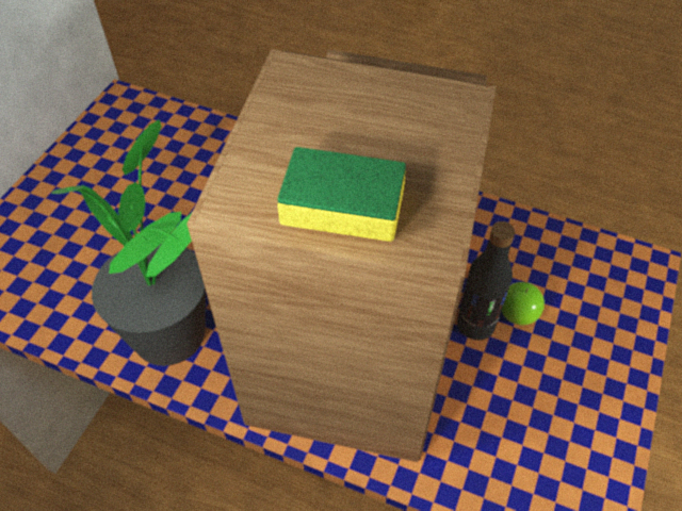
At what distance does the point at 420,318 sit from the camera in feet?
2.161

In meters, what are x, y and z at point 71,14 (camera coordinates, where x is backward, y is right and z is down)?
(-1.246, -0.465, -0.419)

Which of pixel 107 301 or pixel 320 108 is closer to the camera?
pixel 320 108

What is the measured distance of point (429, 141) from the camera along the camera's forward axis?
69.4cm

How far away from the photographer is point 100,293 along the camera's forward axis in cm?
95.1

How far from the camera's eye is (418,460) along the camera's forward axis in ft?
3.082

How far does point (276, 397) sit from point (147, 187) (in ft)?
1.744

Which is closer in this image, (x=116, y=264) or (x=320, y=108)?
(x=320, y=108)

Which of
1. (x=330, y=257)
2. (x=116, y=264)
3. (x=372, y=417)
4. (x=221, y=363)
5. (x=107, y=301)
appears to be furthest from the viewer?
(x=221, y=363)

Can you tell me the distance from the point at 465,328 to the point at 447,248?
0.458 m

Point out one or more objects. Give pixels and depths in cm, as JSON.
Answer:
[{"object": "bottle", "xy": [487, 285], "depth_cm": 94.4}, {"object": "sponge", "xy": [342, 193], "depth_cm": 60.7}]

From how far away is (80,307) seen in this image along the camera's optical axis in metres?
1.098

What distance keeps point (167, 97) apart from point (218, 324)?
2.480 feet

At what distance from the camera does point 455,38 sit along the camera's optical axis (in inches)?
105.19

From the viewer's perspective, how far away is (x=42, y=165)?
4.181ft

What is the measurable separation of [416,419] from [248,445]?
26.8 centimetres

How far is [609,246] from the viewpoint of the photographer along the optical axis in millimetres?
1163

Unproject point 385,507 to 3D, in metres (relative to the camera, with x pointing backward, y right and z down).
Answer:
(-1.628, 0.103, 0.585)
